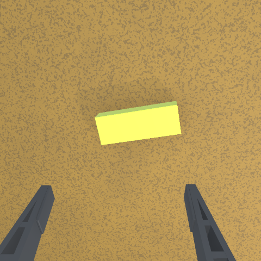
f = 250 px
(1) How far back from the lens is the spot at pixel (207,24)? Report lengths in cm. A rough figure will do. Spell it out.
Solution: twenty-two centimetres
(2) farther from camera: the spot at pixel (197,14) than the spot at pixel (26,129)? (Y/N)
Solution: N
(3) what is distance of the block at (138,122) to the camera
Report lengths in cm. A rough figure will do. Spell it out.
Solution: twenty-four centimetres
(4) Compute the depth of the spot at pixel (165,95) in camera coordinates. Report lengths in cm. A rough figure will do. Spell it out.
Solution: twenty-five centimetres
